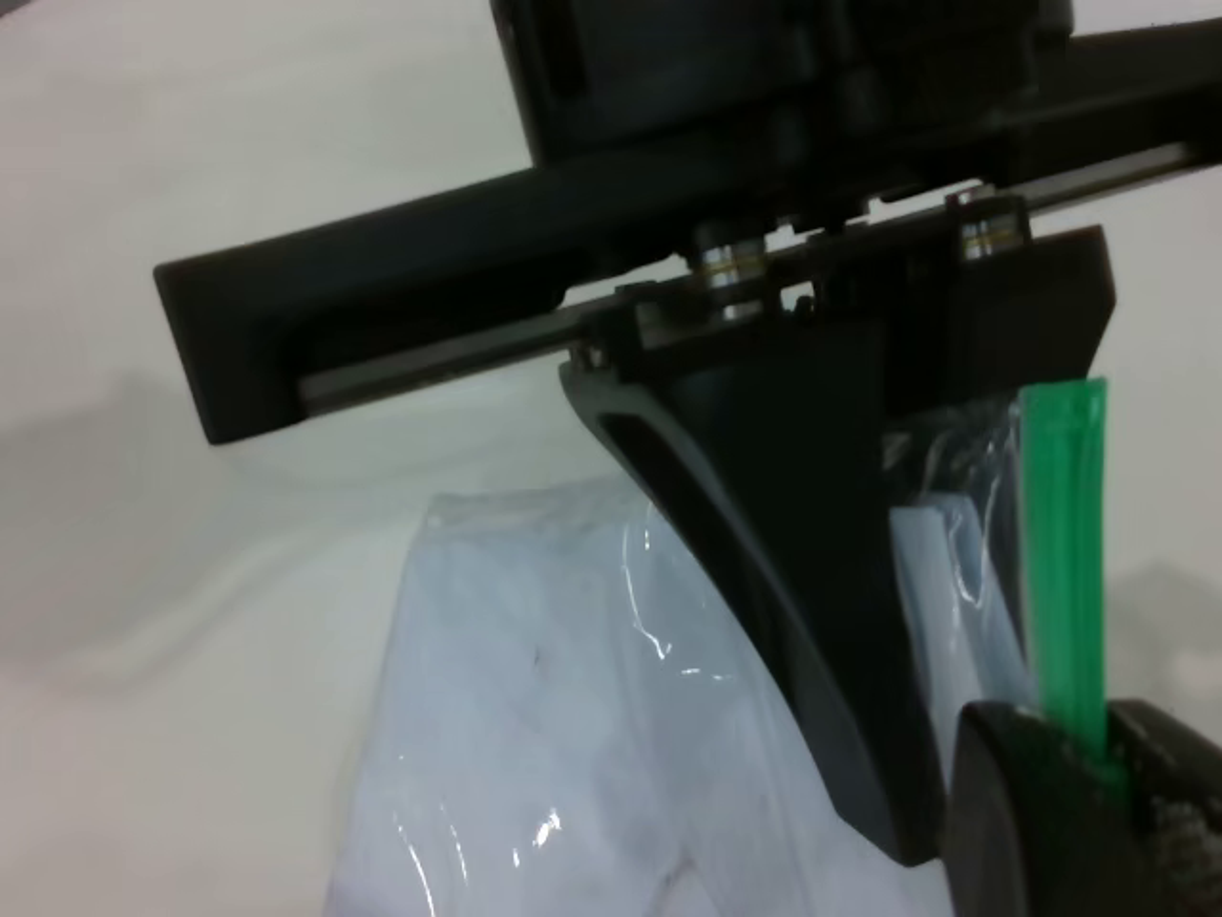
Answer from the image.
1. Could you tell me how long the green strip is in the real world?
34 millimetres
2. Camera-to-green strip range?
114 millimetres
